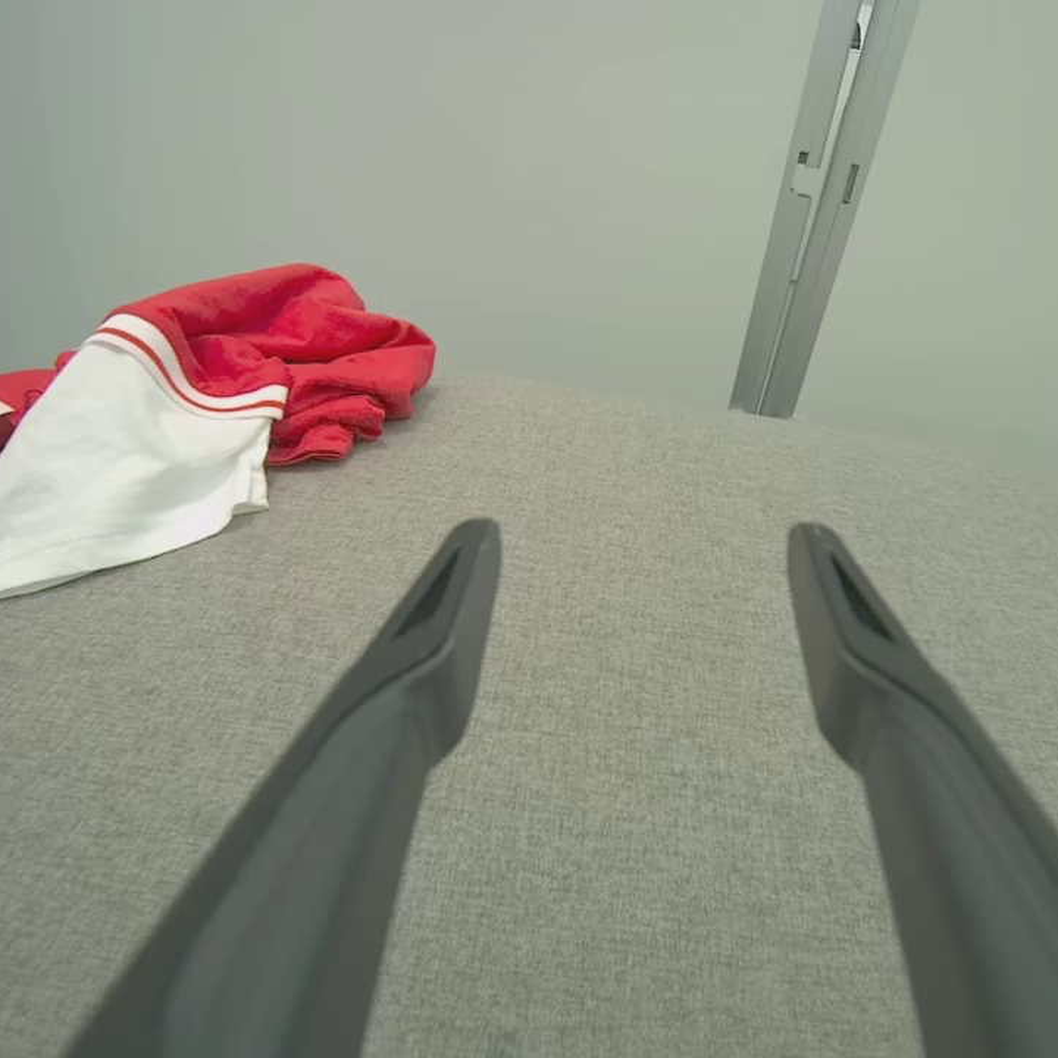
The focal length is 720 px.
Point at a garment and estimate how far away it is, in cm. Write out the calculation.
Location: (232, 376)
Edge pixels: (127, 306), (209, 536)
Size in pixels = sqrt((209 - 127)^2 + (536 - 306)^2) = 244 px
True size: about 9.9 cm
Distance = focal length * true size / size in pixels = 720 * 9.9 / 244 = 29.2 cm
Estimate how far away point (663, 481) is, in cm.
36.3
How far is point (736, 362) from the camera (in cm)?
77.0
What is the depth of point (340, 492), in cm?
31.9
